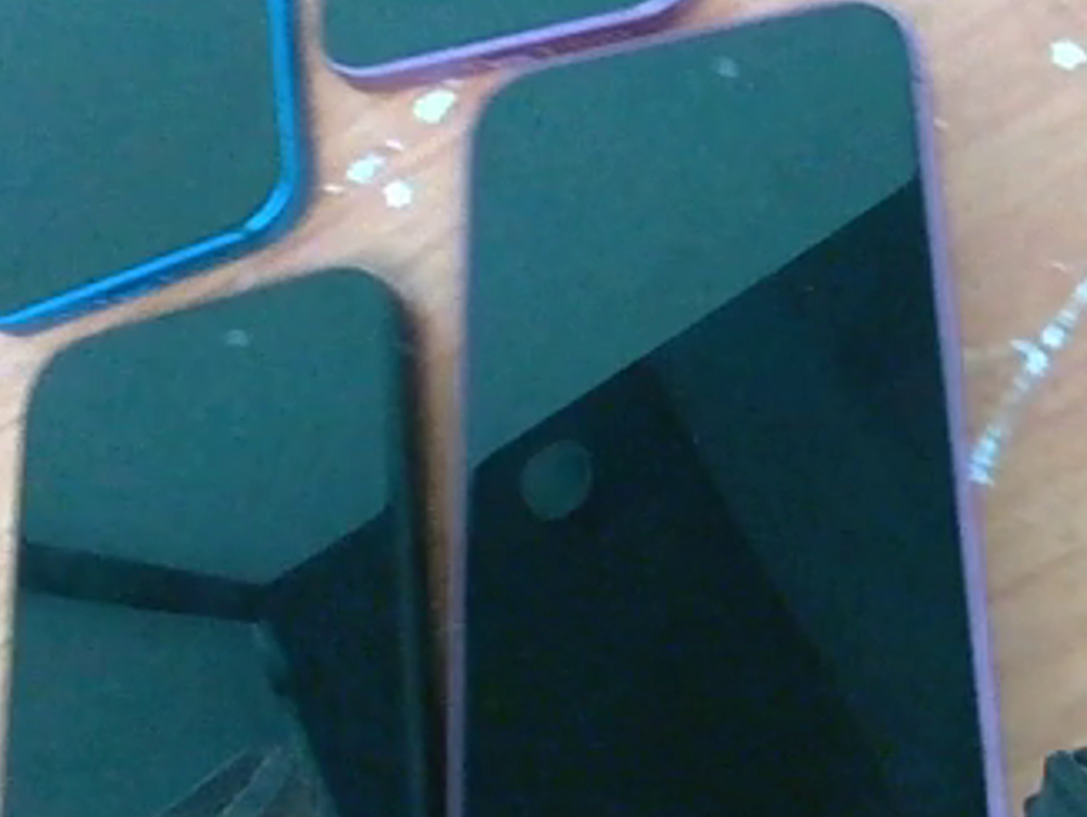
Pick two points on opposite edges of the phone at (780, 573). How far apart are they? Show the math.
Real size ≈ 6.8 cm
Edges: (468, 573), (971, 573)
Size in pixels = 971 − 468 = 503 px
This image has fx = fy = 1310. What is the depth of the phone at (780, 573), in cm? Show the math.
Depth = focal length × real size / size in pixels = 1310 × 6.8 / 503 = 17.7 cm
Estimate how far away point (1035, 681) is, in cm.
16.1
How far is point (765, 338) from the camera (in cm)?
17.7
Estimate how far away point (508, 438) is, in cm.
18.5
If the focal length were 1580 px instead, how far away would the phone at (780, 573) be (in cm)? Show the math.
Depth = focal length × real size / size in pixels = 1580 × 6.8 / 503 = 21.4 cm
